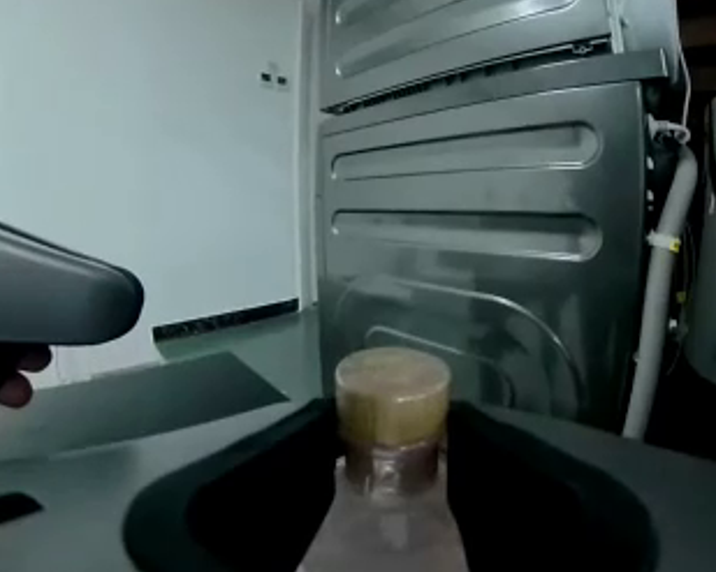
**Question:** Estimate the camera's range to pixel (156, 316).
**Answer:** Roughly 180.2 centimetres

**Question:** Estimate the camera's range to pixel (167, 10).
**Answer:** Roughly 143.9 centimetres

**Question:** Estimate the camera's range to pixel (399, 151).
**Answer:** Roughly 45.2 centimetres

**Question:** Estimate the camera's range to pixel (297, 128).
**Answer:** Roughly 211.0 centimetres

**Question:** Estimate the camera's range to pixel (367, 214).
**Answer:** Roughly 51.9 centimetres

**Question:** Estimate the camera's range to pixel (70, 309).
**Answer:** Roughly 9.4 centimetres

